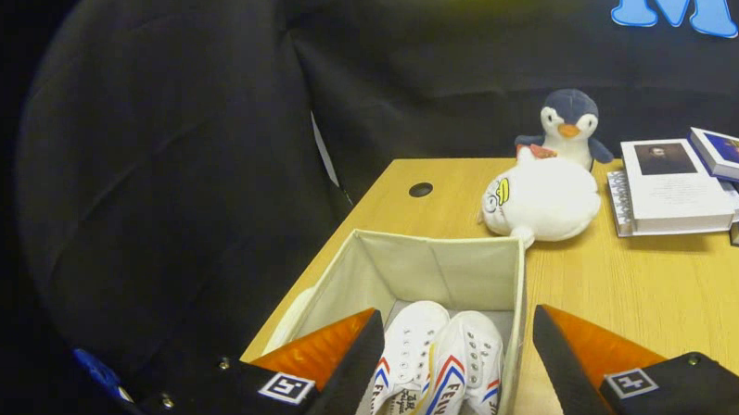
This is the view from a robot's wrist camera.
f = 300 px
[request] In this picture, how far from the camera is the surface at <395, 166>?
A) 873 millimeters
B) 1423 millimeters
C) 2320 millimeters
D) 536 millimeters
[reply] A
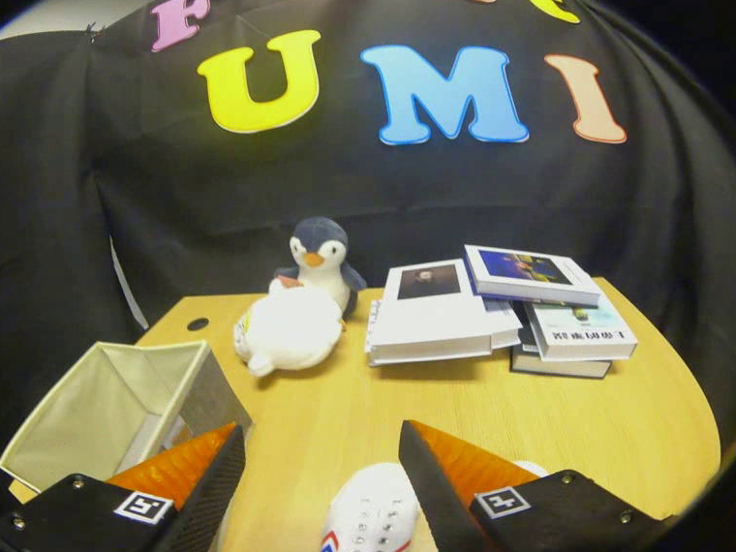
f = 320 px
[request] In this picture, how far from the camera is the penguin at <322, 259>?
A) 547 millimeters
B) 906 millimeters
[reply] A
